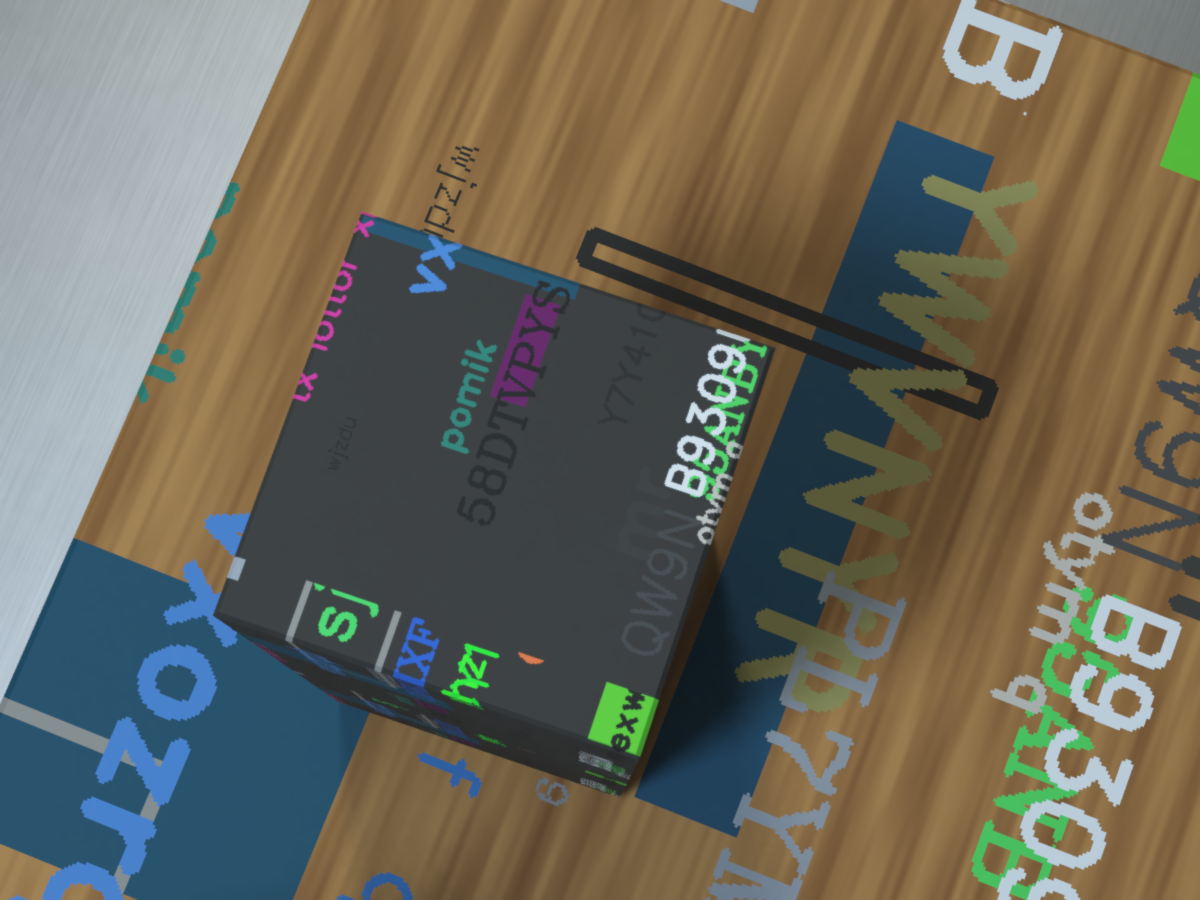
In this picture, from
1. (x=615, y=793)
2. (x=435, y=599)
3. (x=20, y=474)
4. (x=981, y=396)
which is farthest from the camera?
(x=20, y=474)

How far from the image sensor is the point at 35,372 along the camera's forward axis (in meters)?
1.42

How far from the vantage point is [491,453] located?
1.221 ft

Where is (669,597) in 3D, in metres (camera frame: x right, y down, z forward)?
(0.011, 0.023, 0.368)

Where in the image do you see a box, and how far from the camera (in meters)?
[493,502], 0.371 meters

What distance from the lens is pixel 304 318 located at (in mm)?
575

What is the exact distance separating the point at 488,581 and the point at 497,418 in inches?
1.04

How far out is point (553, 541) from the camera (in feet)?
1.21

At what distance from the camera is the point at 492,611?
36.8 cm

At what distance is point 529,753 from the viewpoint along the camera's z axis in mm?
478

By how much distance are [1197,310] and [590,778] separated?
0.20 m

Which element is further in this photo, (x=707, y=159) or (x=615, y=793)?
(x=707, y=159)

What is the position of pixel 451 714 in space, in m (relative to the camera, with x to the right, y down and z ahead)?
(-0.027, 0.049, 0.425)

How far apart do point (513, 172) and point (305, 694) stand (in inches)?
5.51

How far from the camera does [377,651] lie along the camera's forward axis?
0.37 meters

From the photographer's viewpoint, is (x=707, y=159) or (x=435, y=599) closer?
(x=435, y=599)

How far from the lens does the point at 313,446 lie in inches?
14.66

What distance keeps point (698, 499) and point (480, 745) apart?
17.0 centimetres
